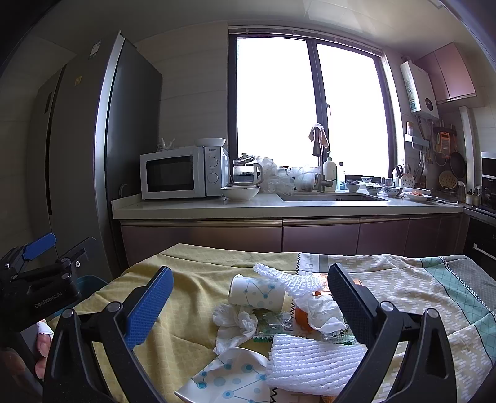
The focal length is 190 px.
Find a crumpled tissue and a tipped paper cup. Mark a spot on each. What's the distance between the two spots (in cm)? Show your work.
Crumpled tissue: pixel (234, 324), depth: about 22.9 cm
Tipped paper cup: pixel (257, 296), depth: about 25.2 cm
Gap in the image plane: about 4.7 cm
Depth gap = 25.2 - 22.9 = 2.3 cm
Total distance = sqrt(gap in the image plane^2 + depth gap^2) = sqrt(4.7^2 + 2.3^2) = 5.2 cm
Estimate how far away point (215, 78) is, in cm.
110.3
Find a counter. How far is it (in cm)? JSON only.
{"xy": [279, 206], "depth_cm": 70.8}
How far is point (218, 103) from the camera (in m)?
1.150
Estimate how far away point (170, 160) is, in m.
0.871
